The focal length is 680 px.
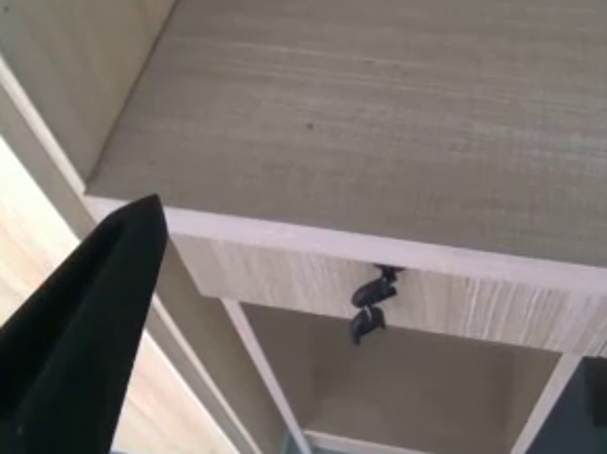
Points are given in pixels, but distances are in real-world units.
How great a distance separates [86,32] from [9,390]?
0.331m

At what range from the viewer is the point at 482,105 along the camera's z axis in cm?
40.6

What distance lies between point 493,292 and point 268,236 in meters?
0.143

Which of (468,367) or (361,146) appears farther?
(468,367)

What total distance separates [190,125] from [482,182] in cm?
17.6

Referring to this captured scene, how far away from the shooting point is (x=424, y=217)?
1.210 feet

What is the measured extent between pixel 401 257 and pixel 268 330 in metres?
0.321

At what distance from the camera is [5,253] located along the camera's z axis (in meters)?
0.459

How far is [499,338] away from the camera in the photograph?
0.473m

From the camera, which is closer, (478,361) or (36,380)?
(36,380)

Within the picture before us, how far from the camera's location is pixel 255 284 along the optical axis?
0.485 metres

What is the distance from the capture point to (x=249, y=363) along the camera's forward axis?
2.435 feet

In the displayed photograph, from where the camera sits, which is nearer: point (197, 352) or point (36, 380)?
point (36, 380)

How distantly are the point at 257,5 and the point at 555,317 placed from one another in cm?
28.5

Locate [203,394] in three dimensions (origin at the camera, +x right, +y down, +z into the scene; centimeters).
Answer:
(-9.7, 16.5, 67.3)

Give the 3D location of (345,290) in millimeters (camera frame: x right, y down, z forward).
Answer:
(28, 43, 451)

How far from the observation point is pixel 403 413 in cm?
90.1

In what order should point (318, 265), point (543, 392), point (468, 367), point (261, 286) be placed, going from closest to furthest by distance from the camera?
1. point (318, 265)
2. point (261, 286)
3. point (543, 392)
4. point (468, 367)

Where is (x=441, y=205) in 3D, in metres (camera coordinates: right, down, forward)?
(0.076, -0.012, 0.372)

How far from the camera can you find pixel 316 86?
0.423m

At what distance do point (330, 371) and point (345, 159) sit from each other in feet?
1.954

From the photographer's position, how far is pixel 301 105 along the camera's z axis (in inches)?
16.44

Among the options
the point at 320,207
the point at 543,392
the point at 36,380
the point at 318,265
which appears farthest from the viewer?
the point at 543,392
